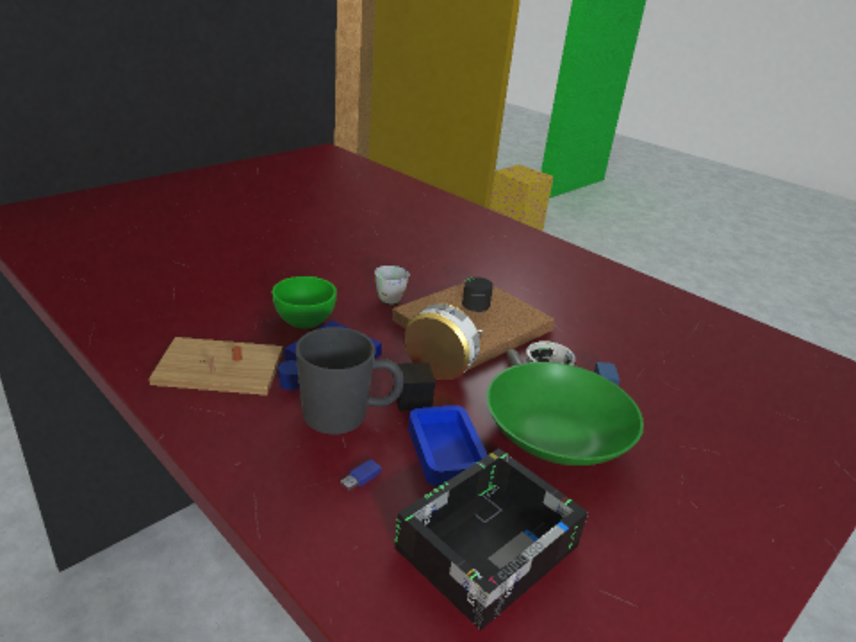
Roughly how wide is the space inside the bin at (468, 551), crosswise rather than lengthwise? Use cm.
Approx. 8.1 centimeters
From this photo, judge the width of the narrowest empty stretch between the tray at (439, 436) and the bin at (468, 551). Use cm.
Approx. 0.6 centimeters
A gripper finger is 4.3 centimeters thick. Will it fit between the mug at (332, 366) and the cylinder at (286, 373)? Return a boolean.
False
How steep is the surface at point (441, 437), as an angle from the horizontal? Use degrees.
Approx. 0 deg
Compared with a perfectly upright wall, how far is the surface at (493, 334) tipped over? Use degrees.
Approx. 89 deg
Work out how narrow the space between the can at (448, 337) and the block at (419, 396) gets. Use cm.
Approx. 2.0 centimeters
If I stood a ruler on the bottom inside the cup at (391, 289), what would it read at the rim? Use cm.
Approx. 3.6 centimeters
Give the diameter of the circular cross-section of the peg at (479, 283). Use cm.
Approx. 3.8 centimeters
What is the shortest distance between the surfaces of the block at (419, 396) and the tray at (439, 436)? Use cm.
Approx. 1.9 centimeters
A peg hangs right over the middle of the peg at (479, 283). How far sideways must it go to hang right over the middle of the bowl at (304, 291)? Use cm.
Approx. 22.8 centimeters
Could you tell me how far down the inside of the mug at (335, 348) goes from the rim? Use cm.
Approx. 7.8 centimeters
